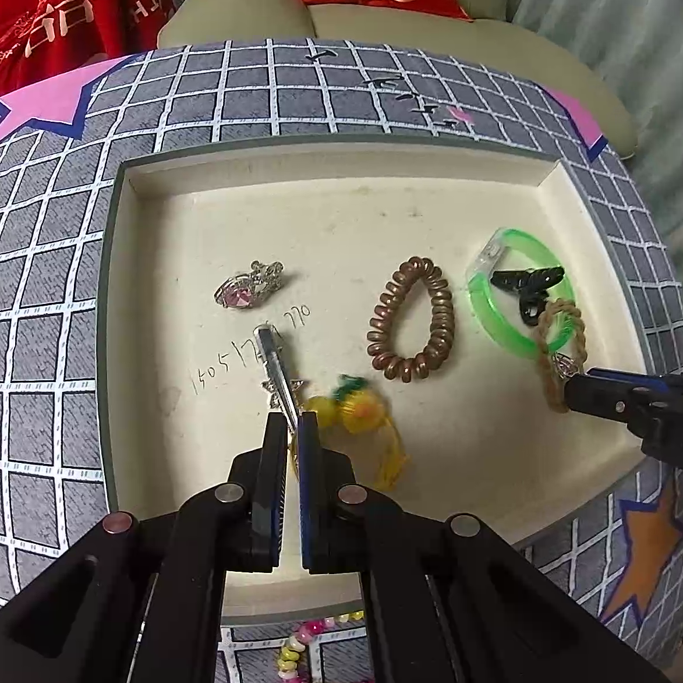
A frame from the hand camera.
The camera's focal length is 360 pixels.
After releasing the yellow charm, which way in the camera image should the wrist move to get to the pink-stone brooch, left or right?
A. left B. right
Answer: A
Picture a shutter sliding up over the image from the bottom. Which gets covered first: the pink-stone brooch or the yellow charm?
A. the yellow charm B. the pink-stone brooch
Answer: A
